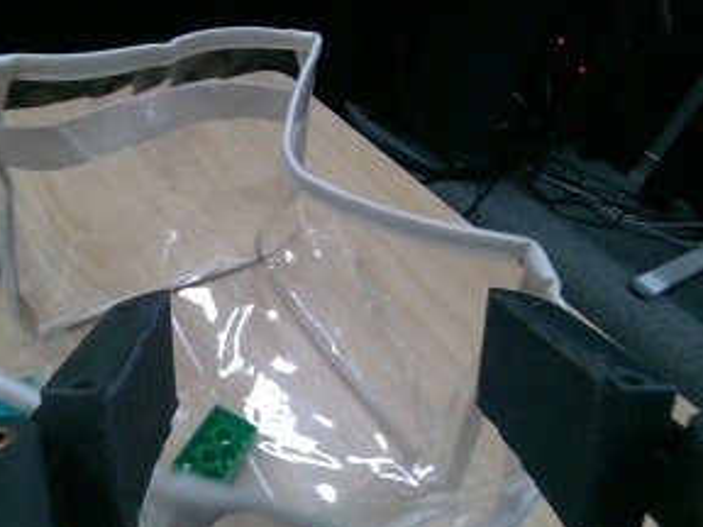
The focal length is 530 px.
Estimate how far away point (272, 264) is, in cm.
45.8
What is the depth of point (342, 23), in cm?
157.7
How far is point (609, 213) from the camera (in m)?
1.78
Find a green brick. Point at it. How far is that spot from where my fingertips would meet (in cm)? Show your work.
Where the fingertips would meet: pixel (324, 319), depth ≈ 11.2 cm
Green brick: pixel (216, 442), depth ≈ 31.7 cm
Forward = object depth - fingertip depth = 31.7 - 11.2 = 20.5 cm
Right of the fingertips ≈ -4.8 cm
Down from the fingertips ≈ 8.6 cm
Distance = √(forward² + right² + down²) = √(20.5² + (-4.8)² + 8.6²) = 22.7 cm
